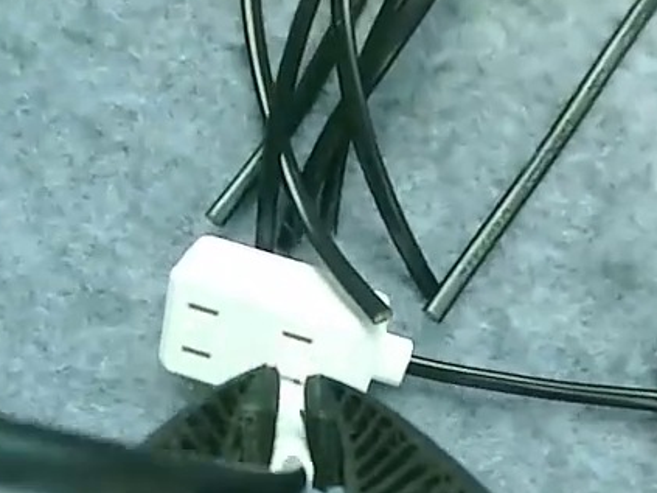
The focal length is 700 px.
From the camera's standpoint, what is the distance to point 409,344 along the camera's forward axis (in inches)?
6.34

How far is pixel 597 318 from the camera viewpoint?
0.552 feet

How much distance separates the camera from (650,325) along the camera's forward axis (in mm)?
167

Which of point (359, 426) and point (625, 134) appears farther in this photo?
point (625, 134)

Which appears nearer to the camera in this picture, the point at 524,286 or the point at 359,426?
the point at 359,426

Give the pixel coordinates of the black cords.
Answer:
[340,61]

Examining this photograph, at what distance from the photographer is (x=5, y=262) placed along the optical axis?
18.3 cm

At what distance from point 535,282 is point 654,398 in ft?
0.12

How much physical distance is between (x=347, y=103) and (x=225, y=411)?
7.2 centimetres

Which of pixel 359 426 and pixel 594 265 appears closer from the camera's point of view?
pixel 359 426

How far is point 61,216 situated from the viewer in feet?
0.60

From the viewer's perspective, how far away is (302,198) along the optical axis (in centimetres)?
16.3

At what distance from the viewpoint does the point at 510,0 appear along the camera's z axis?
0.17 meters

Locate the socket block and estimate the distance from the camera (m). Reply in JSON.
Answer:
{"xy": [246, 311], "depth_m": 0.153}

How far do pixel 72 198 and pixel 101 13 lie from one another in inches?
1.85

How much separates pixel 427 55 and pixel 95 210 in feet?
0.30

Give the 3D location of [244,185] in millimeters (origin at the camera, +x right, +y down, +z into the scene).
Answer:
(-20, -15, 171)

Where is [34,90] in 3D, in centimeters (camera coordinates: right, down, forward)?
(-7.5, -4.0, 18.2)

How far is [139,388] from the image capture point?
0.18m
